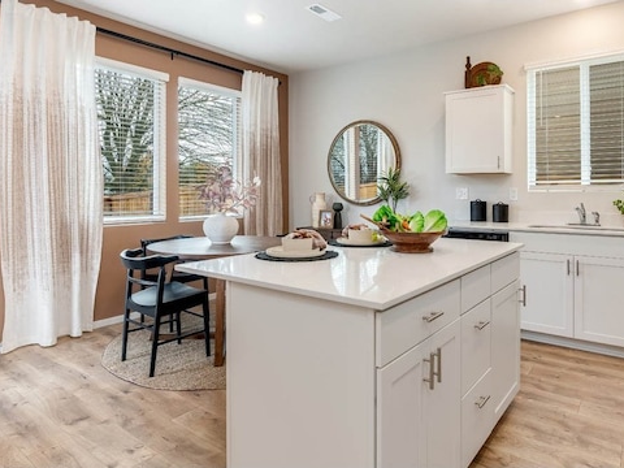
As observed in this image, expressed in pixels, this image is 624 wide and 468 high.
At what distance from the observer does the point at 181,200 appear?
14.7ft

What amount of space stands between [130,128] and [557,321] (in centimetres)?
383

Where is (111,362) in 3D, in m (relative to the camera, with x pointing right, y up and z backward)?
(-1.33, -0.85, -3.04)

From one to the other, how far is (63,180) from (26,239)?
1.66 ft

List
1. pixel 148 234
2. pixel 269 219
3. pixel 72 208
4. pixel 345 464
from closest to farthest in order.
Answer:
pixel 345 464 < pixel 72 208 < pixel 148 234 < pixel 269 219

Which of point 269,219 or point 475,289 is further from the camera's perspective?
point 269,219

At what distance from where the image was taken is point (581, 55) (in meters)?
3.49

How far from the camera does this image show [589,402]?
2.37 metres

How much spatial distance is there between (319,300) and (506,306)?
3.90 ft

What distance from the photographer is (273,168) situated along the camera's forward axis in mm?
5175

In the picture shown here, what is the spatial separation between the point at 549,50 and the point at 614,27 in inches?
18.2

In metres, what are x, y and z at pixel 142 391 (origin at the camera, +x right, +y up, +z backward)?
(-0.96, -0.90, -2.59)

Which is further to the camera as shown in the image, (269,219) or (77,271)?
(269,219)

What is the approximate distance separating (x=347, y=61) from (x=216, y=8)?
1761mm

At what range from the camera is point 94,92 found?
3.66 meters

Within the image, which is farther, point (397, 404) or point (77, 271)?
point (77, 271)

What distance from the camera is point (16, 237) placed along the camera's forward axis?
325 cm

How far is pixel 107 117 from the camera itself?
12.7 feet

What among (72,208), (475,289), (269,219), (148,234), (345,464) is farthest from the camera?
(269,219)

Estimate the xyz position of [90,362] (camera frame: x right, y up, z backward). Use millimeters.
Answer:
(-1477, -856, -3068)

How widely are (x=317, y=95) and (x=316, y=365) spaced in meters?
4.42

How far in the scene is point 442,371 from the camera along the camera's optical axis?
1.51 metres

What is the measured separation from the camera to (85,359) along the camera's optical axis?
3.12 metres
